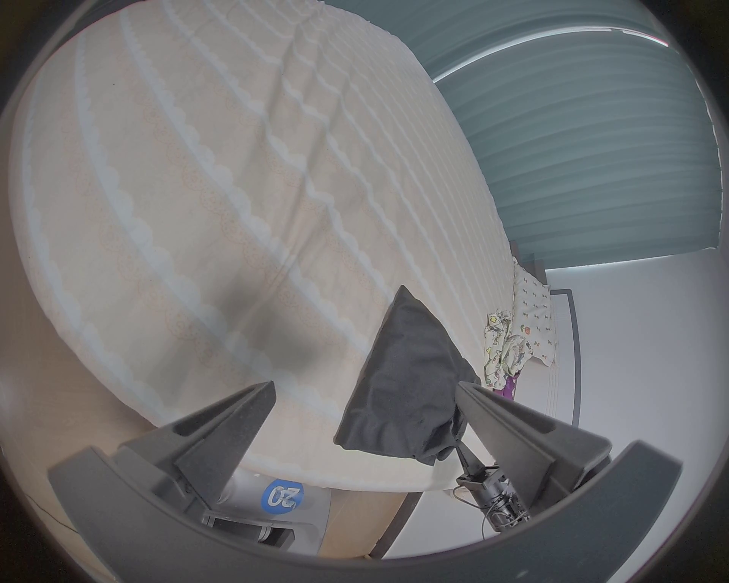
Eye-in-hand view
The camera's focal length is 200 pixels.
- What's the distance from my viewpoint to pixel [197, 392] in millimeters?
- 105 millimeters
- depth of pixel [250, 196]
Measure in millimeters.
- 144 millimeters
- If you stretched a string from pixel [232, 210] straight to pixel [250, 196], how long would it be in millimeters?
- 21 millimeters
